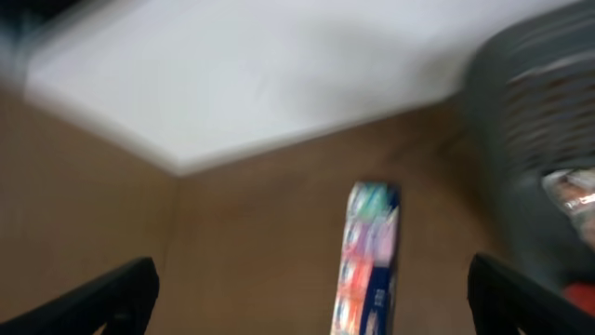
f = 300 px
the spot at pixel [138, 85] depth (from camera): 506 mm
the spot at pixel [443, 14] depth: 389 mm
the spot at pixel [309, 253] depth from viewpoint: 538 mm
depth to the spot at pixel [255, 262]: 581 mm
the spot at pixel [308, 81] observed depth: 500 mm
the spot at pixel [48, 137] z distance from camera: 525 mm
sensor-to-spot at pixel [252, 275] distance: 571 mm
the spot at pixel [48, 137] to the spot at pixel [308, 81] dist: 465 mm
